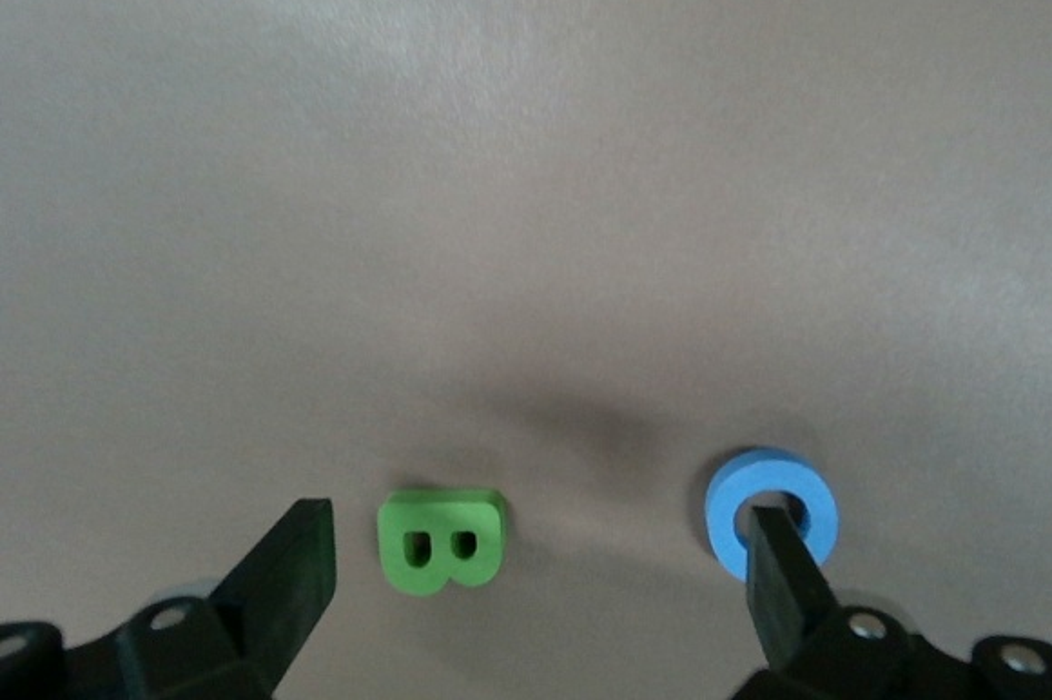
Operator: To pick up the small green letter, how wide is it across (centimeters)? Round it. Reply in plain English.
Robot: The small green letter measures 3 cm across.
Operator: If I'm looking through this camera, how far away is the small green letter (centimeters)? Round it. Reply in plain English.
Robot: The estimated depth of the small green letter from the camera is 18 cm.
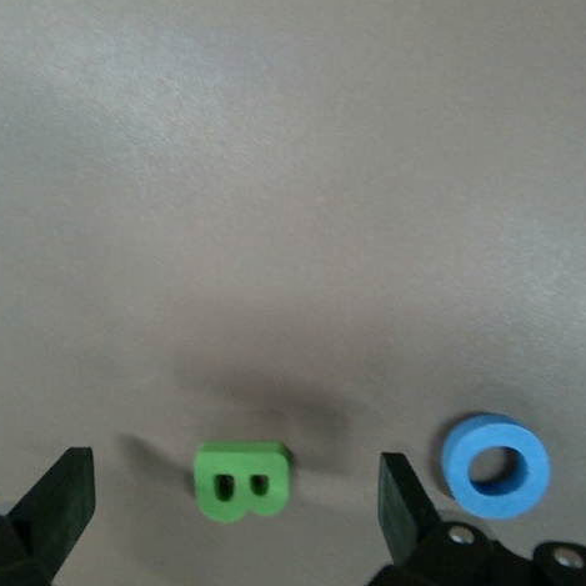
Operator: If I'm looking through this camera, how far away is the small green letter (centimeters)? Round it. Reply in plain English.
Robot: The estimated depth of the small green letter from the camera is 16 cm.
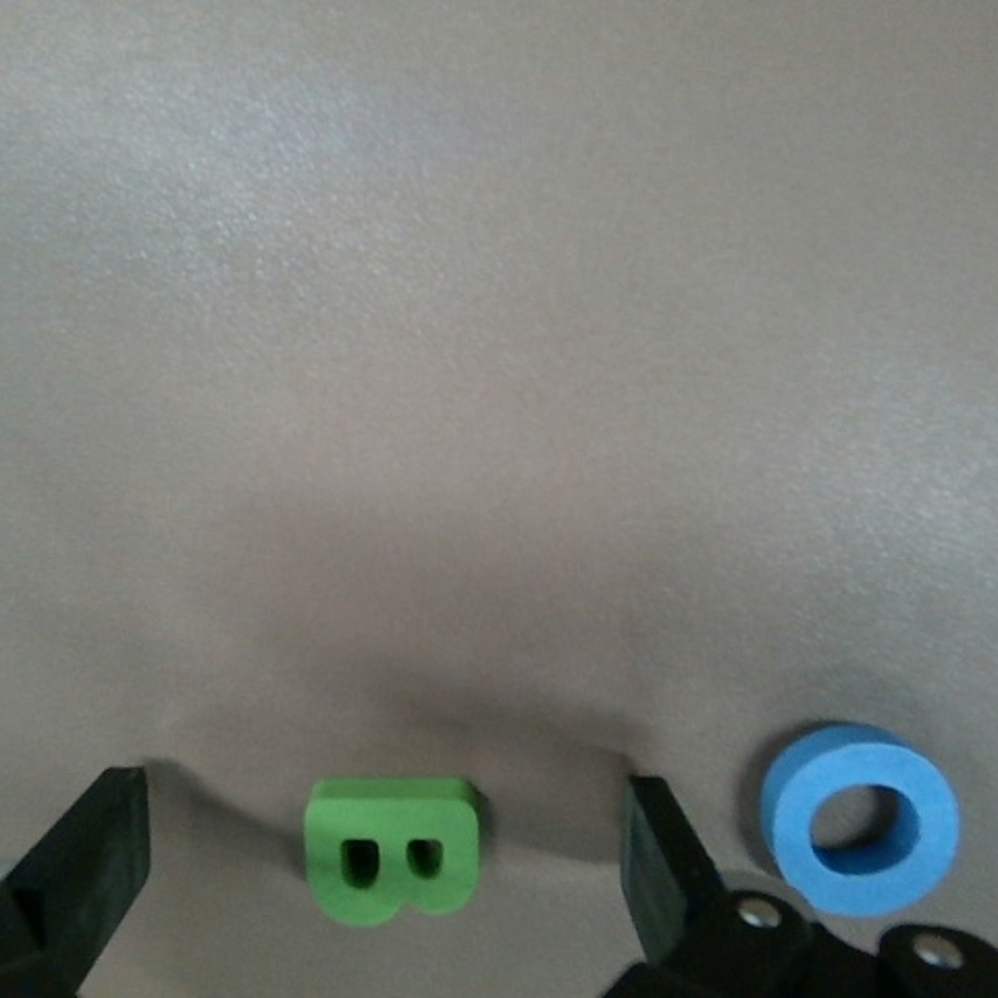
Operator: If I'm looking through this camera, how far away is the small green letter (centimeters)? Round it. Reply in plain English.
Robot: The estimated depth of the small green letter from the camera is 14 cm.
